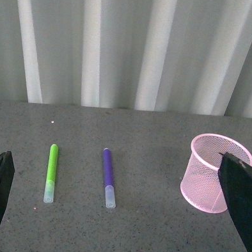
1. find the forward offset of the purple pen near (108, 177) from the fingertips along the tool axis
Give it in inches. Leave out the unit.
10.0
